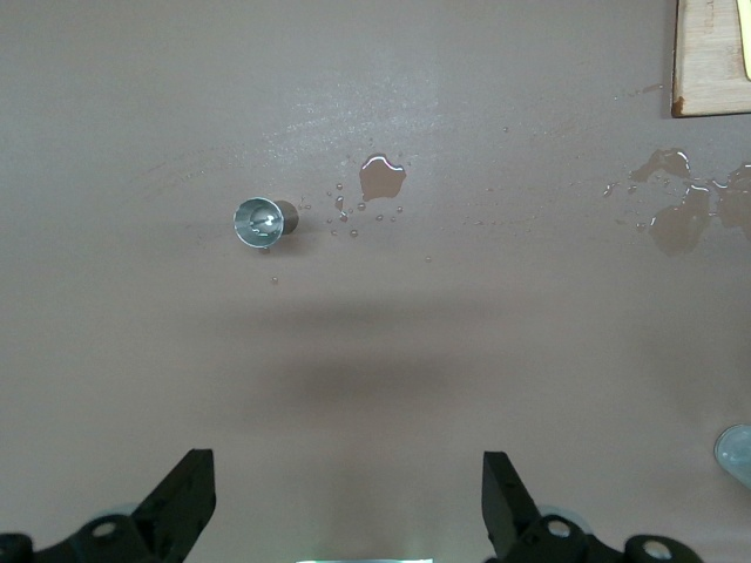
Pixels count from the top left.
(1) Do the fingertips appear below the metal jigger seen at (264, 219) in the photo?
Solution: Yes.
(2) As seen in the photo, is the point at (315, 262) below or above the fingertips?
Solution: In the photo, the point at (315, 262) is above the fingertips.
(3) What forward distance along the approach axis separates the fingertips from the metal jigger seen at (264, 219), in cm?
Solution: Moving straight along its axis, the tool tip reaches the level of the metal jigger seen at (264, 219) after 29.1 cm.
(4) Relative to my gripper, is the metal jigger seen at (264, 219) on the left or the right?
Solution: To reach the metal jigger seen at (264, 219), the hand has to go left.
